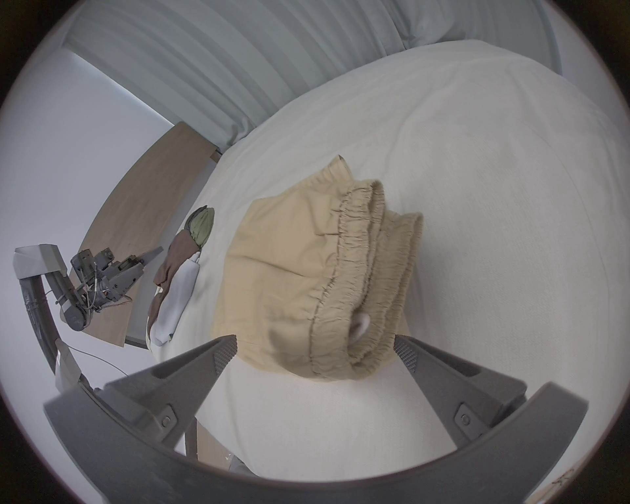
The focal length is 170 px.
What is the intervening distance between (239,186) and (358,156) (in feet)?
1.37

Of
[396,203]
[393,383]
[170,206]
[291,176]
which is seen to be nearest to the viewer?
[393,383]

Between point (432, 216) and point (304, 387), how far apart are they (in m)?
0.21

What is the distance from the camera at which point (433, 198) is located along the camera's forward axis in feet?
0.47

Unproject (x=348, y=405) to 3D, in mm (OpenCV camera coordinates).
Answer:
(30, 132, 115)

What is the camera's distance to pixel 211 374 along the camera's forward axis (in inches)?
2.46

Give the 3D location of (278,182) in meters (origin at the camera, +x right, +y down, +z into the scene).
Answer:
(-0.076, -0.152, 0.348)

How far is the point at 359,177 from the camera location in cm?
21.2

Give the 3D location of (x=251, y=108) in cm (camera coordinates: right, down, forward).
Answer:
(-42.9, -100.1, 91.5)

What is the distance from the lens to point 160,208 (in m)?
0.78

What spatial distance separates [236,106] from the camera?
89.4 centimetres

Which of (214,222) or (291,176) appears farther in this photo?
(214,222)

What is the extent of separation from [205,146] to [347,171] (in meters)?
1.44

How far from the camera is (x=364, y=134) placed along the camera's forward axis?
25.6 centimetres

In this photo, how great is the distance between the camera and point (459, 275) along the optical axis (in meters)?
0.11

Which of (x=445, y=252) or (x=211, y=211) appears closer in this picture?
(x=445, y=252)

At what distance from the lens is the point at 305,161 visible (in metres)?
0.32

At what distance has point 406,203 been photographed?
0.16m

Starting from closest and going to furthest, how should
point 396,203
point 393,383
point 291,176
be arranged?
point 393,383, point 396,203, point 291,176

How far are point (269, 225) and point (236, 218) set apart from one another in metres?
0.22

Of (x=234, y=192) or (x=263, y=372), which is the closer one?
(x=263, y=372)

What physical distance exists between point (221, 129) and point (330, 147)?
1235mm

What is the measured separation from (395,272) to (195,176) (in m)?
1.37
